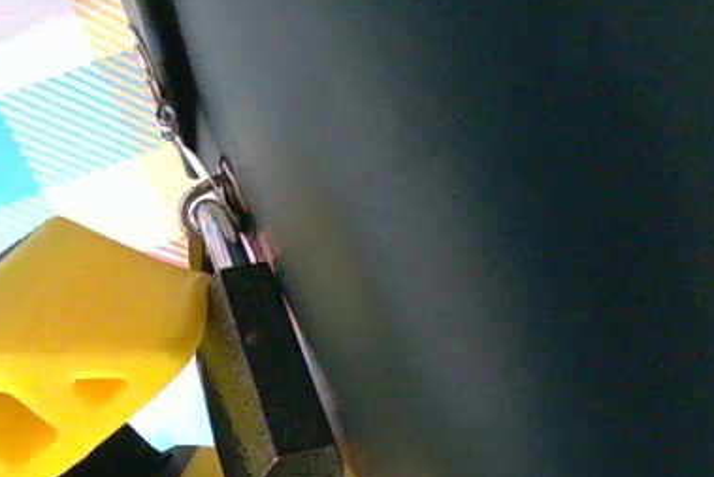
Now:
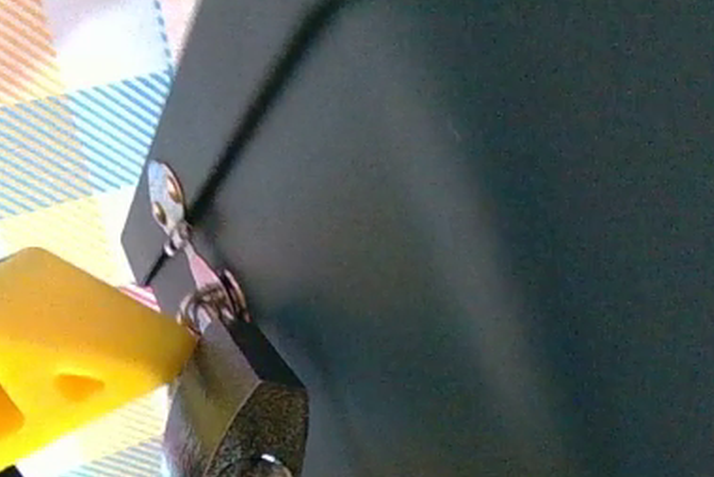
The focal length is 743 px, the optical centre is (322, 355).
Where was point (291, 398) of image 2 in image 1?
moved
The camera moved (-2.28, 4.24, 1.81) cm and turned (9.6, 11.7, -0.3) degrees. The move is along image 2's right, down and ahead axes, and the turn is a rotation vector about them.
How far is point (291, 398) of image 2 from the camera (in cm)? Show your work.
Same point in image 1: it moved, so can't triangulate
Depth ~ 9.8 cm
